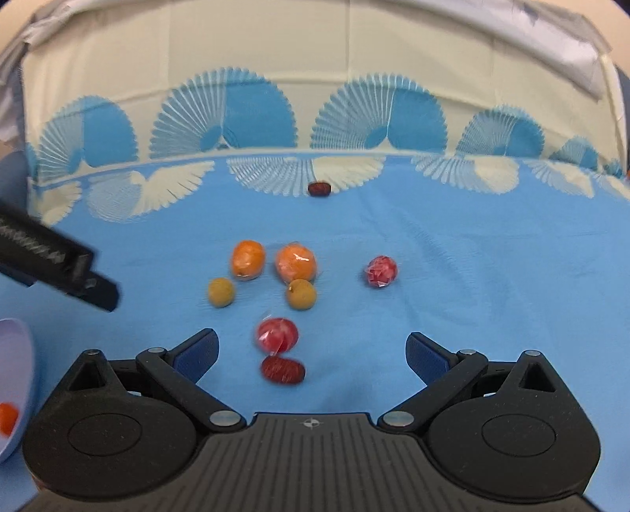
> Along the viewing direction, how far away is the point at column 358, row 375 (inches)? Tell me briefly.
The point at column 358, row 375 is at a depth of 8.3 inches.
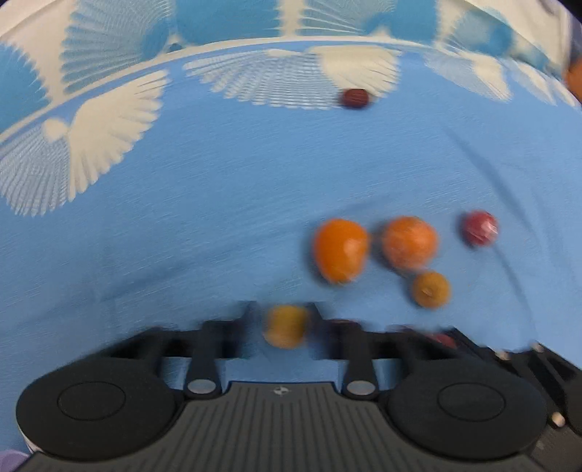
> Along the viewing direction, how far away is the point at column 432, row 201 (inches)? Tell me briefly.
The point at column 432, row 201 is at a depth of 7.9 inches.
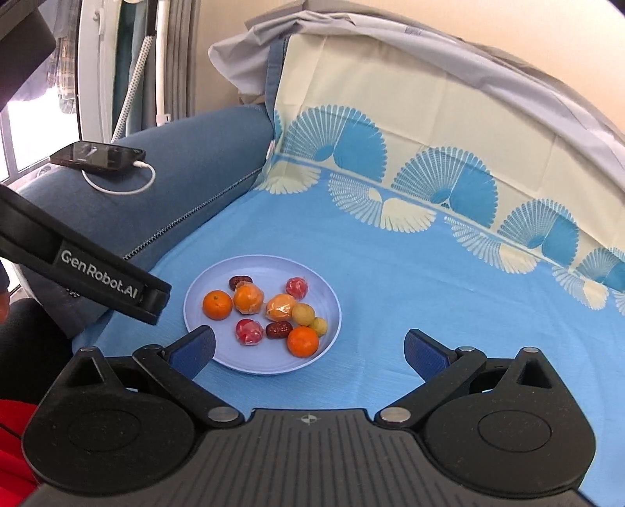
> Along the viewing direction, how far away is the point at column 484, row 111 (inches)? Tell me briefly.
The point at column 484, row 111 is at a depth of 21.0 inches.
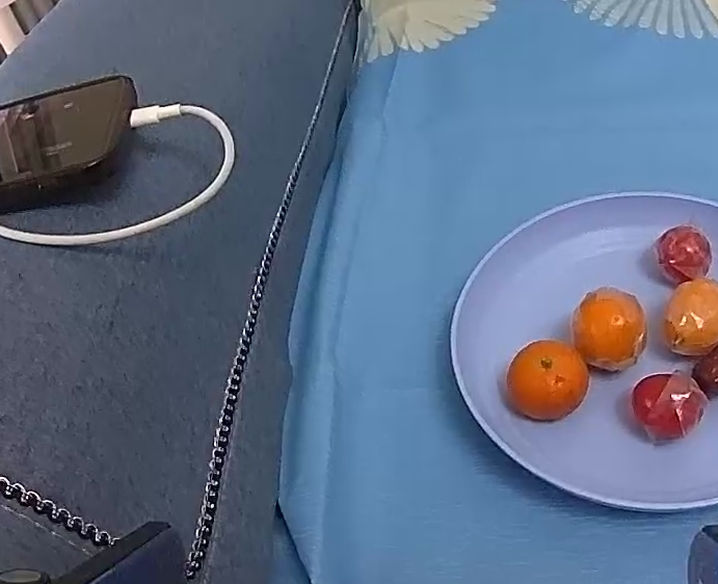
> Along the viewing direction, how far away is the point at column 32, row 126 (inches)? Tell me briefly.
The point at column 32, row 126 is at a depth of 13.1 inches.
